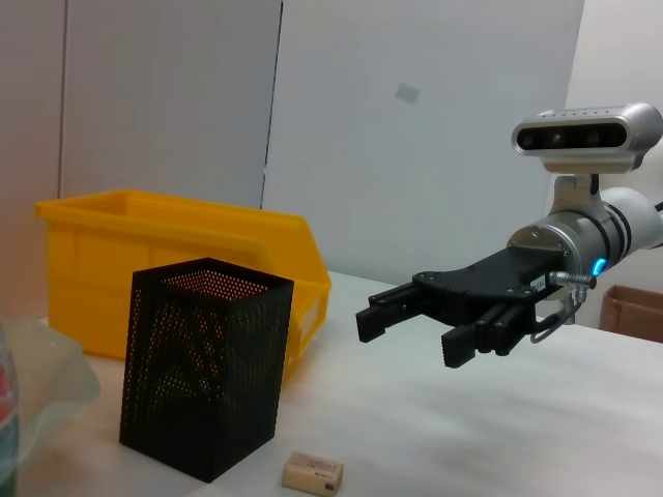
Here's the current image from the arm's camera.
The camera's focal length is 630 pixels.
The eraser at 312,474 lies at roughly 36.7 cm from the camera.
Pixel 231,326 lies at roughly 35.0 cm from the camera.
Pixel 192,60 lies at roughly 73.6 cm from the camera.
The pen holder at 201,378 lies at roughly 36.0 cm from the camera.
